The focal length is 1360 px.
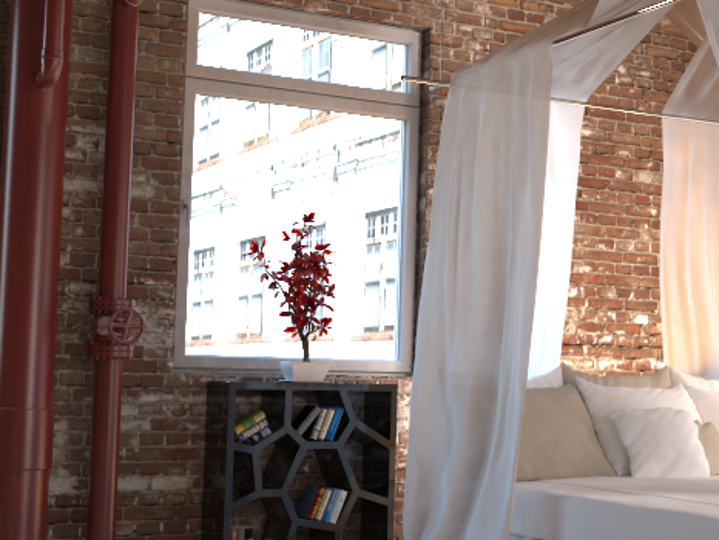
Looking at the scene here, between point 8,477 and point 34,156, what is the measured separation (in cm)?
133

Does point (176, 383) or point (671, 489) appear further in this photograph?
point (176, 383)

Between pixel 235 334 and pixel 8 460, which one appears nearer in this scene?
pixel 8 460

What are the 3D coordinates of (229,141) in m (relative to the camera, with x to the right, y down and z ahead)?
(-0.62, -0.62, 6.64)

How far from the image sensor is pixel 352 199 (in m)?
6.90

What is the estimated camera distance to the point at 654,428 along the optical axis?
5.41 meters

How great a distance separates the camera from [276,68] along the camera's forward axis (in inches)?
267

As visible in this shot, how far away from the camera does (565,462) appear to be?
5307 mm

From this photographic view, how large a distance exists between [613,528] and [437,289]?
135 cm

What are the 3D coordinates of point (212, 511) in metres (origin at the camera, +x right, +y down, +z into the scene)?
(-0.66, 1.10, 6.26)

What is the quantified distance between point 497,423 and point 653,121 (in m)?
3.22

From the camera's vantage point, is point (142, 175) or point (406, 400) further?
point (406, 400)

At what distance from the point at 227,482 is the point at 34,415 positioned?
90 cm

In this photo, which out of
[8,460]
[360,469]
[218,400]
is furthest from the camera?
[360,469]

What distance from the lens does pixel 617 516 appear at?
4420 millimetres

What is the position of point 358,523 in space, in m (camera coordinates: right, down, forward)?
(0.01, 1.25, 6.72)

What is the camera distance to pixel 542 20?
735 cm

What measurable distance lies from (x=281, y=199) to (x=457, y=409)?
1910 mm

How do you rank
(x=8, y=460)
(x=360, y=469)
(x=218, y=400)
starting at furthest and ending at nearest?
(x=360, y=469) > (x=218, y=400) > (x=8, y=460)

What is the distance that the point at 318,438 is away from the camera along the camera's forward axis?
20.8 feet

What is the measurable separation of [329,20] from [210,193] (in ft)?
3.57

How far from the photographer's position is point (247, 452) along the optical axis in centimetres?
618

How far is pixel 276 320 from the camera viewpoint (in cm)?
669
